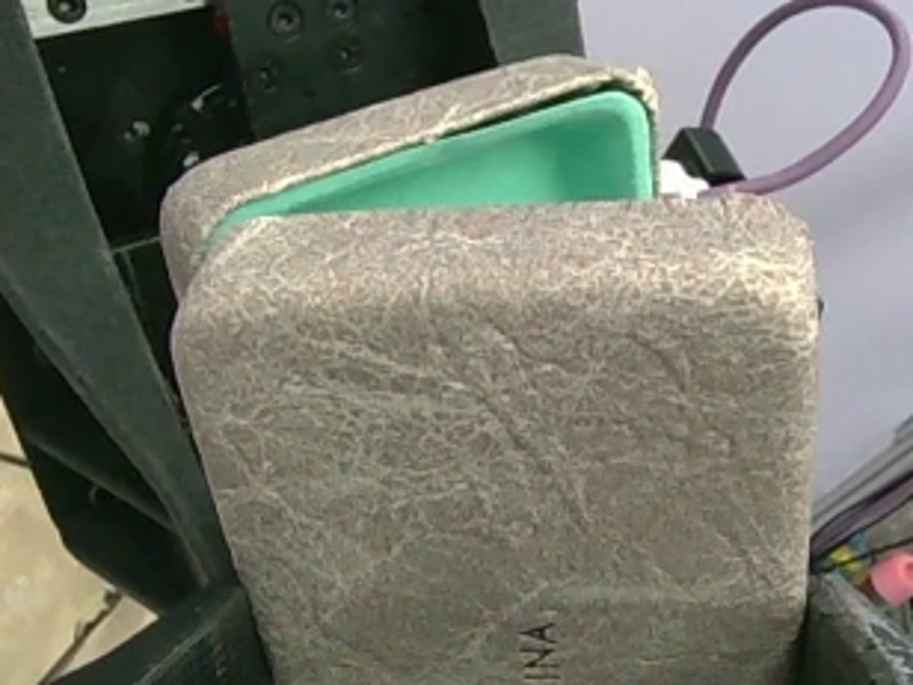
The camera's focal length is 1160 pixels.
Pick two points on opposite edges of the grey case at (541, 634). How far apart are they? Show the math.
Physical span: about 6.0 cm
Opposite edges: (262, 630), (795, 638)
Span in pixels = sqrt((795 - 262)^2 + (638 - 630)^2) = 533 px
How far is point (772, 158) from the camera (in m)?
0.885
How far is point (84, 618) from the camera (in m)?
0.614
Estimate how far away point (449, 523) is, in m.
0.121
